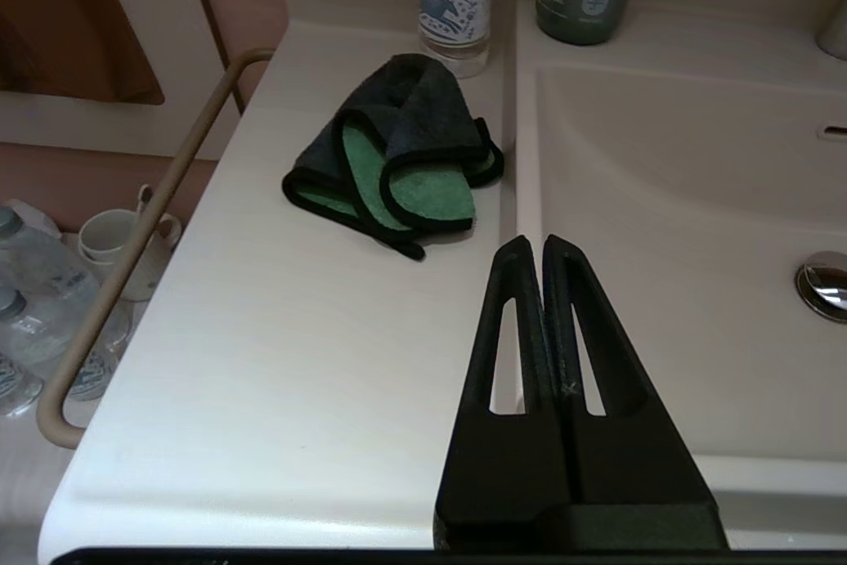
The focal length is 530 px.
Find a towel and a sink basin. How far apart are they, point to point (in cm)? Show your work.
Towel: pixel (389, 169), depth ≈ 35.5 cm
Sink basin: pixel (723, 157), depth ≈ 48.3 cm
Difference across the image ≈ 28.4 cm
Depth difference = 48.3 - 35.5 = 12.8 cm
Straight-line distance = sqrt(difference across the image^2 + depth difference^2) = sqrt(28.4^2 + 12.8^2) = 31.2 cm
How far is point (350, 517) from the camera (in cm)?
26.7
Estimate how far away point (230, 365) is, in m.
0.308
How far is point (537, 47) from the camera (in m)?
0.450
